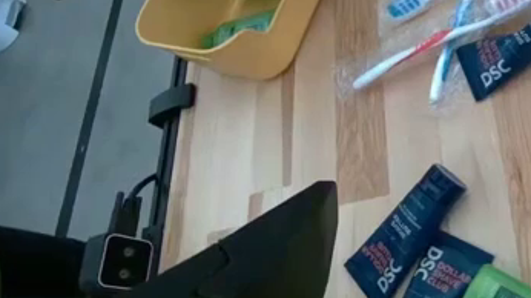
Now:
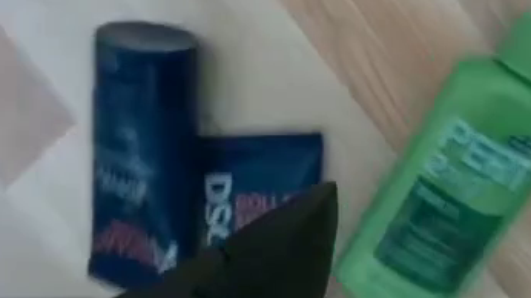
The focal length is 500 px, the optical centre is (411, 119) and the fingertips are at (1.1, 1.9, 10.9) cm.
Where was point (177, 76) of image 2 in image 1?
[452, 196]
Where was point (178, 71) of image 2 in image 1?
[454, 194]
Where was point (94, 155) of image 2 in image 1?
[398, 208]
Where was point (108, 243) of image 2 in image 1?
[368, 252]
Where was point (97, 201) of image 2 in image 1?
[381, 228]
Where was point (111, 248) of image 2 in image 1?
[368, 254]
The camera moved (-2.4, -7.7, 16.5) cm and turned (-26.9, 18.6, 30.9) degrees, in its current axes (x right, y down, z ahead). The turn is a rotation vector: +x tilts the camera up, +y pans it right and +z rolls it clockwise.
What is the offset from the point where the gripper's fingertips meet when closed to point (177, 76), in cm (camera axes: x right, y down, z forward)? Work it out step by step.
In image 1: (452, 196)
Lens distortion: small
With the camera's turn undone = (452, 196) rotated by (26.9, -18.6, -30.9) degrees = (260, -24)
Disparity in y = -24 − 76 = -100 px
Pixels from centre = -24 − 119 = -143 px
Depth = (focal length × move down − pixels from centre × move ahead) / disparity = (500 × (-7.7) − (-143) × 16.5) / (-100) = (-3850 − (-2359.5)) / (-100) = -1490.5 / (-100) = 14.9 cm
Right of the camera = (x − centre x) × depth / focal length = (177 − 411) × 14.9 / 500 = -7.0 cm
Down from the camera = (y − centre y) × depth / focal length = (76 − 119) × 14.9 / 500 = -1.3 cm
Offset = (right, down, depth) − fingertips = (-7.0, -1.3, 14.9) − (1.1, 1.9, 10.9) = (-8.1, -3.2, 4.0) cm
Between the fingers? no
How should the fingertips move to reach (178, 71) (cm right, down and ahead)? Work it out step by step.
In image 1: (454, 194)
Lens distortion: small
With the camera's turn undone = (454, 194) rotated by (26.9, -18.6, -30.9) degrees = (261, -27)
Disparity in y = -27 − 71 = -98 px
Pixels from centre = -27 − 119 = -146 px
Depth = (focal length × move down − pixels from centre × move ahead) / disparity = (500 × (-7.7) − (-146) × 16.5) / (-98) = (-3850 − (-2409)) / (-98) = -1441 / (-98) = 14.7 cm
Right of the camera = (x − centre x) × depth / focal length = (178 − 411) × 14.7 / 500 = -6.9 cm
Down from the camera = (y − centre y) × depth / focal length = (71 − 119) × 14.7 / 500 = -1.4 cm
Offset = (right, down, depth) − fingertips = (-6.9, -1.4, 14.7) − (1.1, 1.9, 10.9) = (-8.0, -3.3, 3.8) cm
Between the fingers? no
